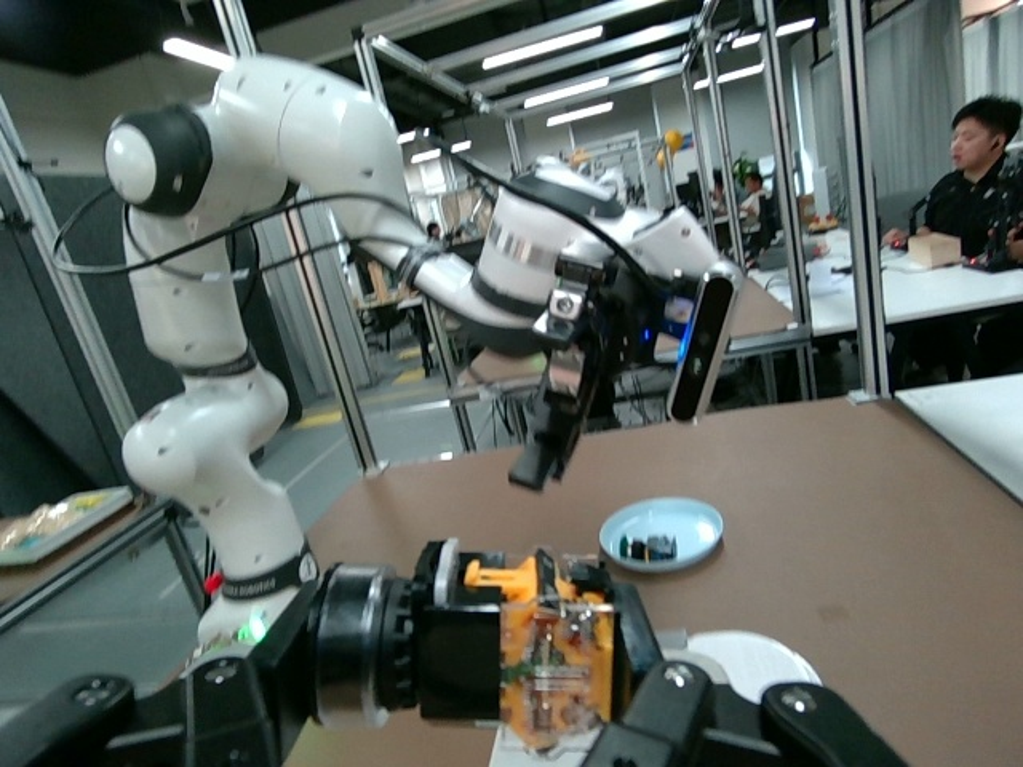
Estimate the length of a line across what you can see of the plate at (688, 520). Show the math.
Actual span ≈ 18.0 cm
Opposite edges: (600, 534), (721, 534)
Span in pixels = 721 − 600 = 121 px
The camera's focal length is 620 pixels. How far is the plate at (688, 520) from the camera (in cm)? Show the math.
Depth = focal length × actual span / span in pixels = 620 × 18.0 / 121 = 92.2 cm
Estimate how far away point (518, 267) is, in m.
0.435
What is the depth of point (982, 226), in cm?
221.0
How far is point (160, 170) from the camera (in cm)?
52.8
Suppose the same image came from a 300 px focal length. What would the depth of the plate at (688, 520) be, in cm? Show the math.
Depth = focal length × actual span / span in pixels = 300 × 18.0 / 121 = 44.6 cm
